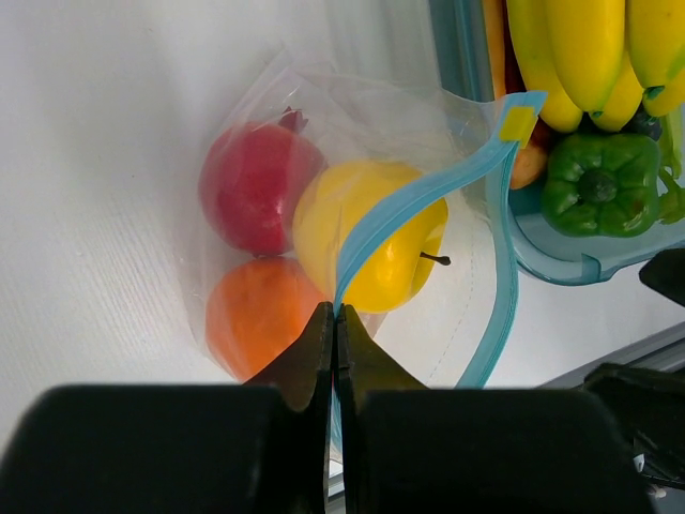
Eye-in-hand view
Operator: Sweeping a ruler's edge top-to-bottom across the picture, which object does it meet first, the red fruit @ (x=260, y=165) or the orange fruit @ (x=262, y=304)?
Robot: The red fruit.
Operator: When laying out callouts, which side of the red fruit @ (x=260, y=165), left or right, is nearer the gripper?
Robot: Right.
